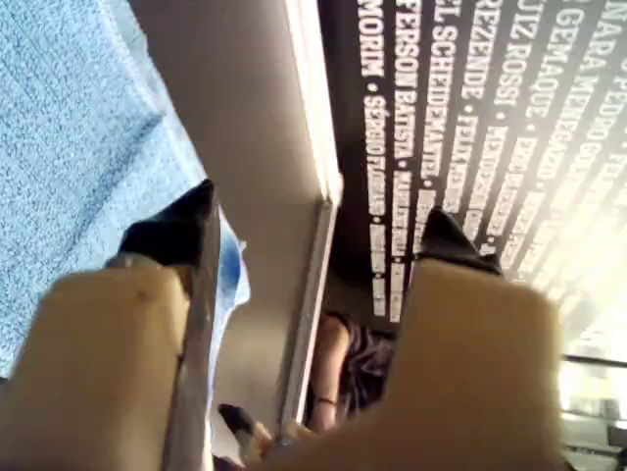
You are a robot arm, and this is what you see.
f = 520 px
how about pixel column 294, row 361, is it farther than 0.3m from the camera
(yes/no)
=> Yes.
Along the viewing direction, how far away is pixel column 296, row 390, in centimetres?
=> 59.4cm.
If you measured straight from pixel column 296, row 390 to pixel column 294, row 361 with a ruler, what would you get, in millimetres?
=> 34mm.
